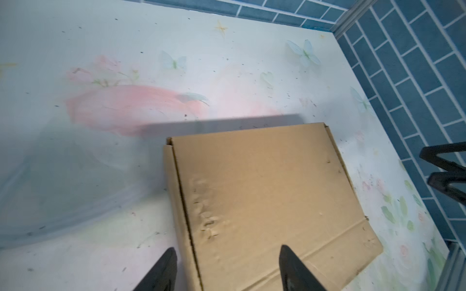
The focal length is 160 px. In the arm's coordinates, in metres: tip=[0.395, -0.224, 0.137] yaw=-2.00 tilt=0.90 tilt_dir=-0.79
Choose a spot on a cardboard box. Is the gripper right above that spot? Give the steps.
Cardboard box: at (261, 189)
Where the gripper would land: (194, 242)
Gap right in the picture ≈ 0.080 m
Gap up in the picture ≈ 0.052 m
Picture right, in the arm's axes = (cos(yaw), sin(yaw)) = (cos(-2.00), sin(-2.00)) = (-0.416, -0.909)
Picture up, in the arm's axes = (-sin(yaw), cos(yaw)) = (0.909, -0.416)
Move = gap right × picture right + gap up × picture up = 0.080 × (-0.416, -0.909) + 0.052 × (0.909, -0.416) = (0.014, -0.094) m
Goal = tip + move = (0.395, -0.224) + (0.014, -0.094) = (0.409, -0.318) m
Length of the move = √(0.014² + (-0.094)²) = 0.095 m
Lined up (within 0.02 m)? 0.095 ≥ 0.02, so no
